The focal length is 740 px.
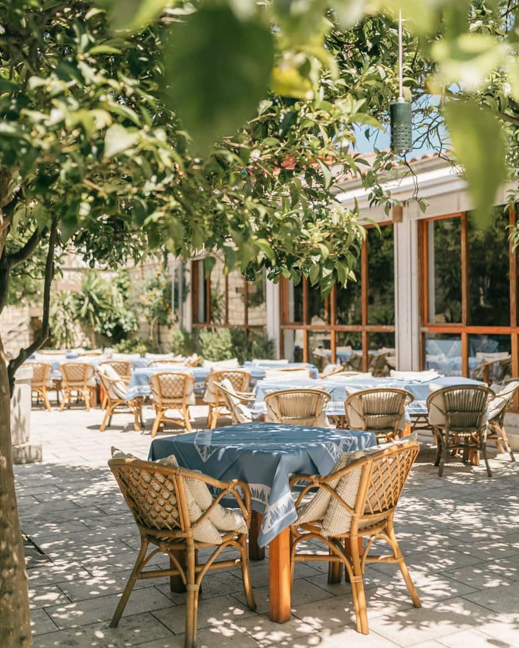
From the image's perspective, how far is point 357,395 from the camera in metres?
7.64

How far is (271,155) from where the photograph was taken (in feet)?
8.36

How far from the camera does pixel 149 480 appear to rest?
3.58 m

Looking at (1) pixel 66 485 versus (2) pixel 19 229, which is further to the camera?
(1) pixel 66 485

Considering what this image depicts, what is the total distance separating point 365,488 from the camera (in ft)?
11.9

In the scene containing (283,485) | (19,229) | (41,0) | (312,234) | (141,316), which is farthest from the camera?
(141,316)

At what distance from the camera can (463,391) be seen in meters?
7.59

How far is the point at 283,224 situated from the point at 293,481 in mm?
1815

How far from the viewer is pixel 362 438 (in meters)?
4.55

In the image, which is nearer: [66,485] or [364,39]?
[364,39]

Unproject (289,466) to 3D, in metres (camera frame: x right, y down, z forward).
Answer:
(0.16, 0.75, 3.87)

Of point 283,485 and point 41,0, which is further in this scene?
point 283,485

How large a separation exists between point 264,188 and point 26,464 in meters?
5.83

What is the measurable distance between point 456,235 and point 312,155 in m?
8.07

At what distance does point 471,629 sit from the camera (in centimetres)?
351

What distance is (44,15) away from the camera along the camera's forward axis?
6.34 feet

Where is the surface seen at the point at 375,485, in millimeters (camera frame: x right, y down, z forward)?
(585, 817, 3732)

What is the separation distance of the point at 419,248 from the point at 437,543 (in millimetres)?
6402

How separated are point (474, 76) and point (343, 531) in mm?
3512

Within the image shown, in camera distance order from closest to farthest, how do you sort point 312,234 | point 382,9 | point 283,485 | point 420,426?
point 382,9
point 312,234
point 283,485
point 420,426

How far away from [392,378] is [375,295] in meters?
2.79

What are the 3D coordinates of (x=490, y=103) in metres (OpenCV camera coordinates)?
(0.96, -0.92, 3.07)

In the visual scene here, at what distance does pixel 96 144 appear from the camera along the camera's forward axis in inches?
63.1
